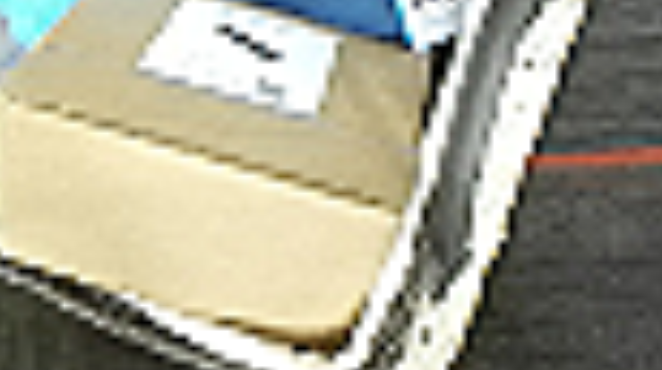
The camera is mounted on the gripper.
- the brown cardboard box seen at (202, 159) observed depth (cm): 28
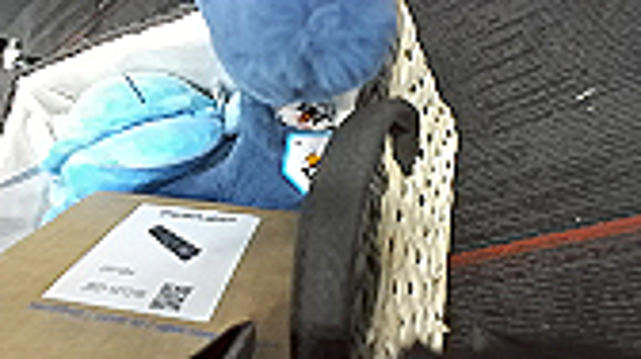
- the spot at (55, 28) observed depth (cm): 88
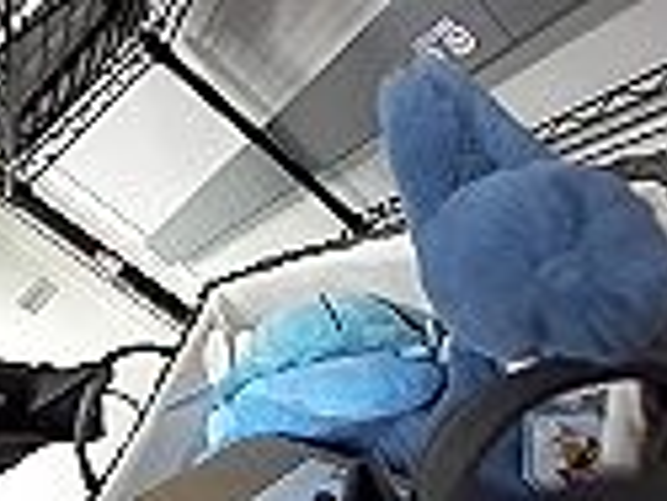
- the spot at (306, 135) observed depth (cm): 66
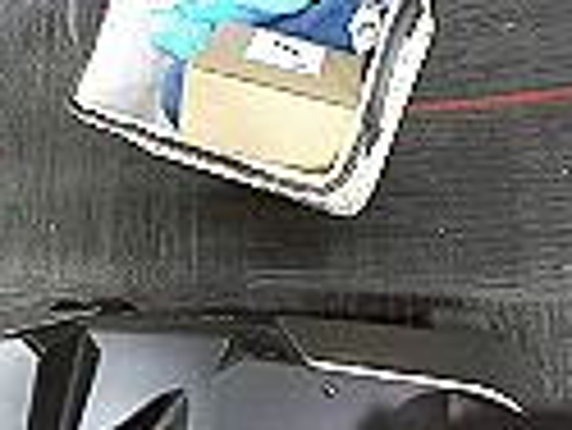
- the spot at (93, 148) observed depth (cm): 71
